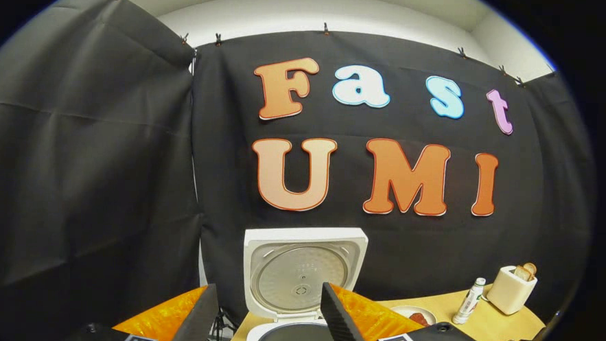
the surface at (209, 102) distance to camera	92 centimetres
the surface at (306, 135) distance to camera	86 centimetres
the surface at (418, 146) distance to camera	80 centimetres
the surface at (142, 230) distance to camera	54 centimetres
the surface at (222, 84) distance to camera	93 centimetres
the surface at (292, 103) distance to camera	88 centimetres
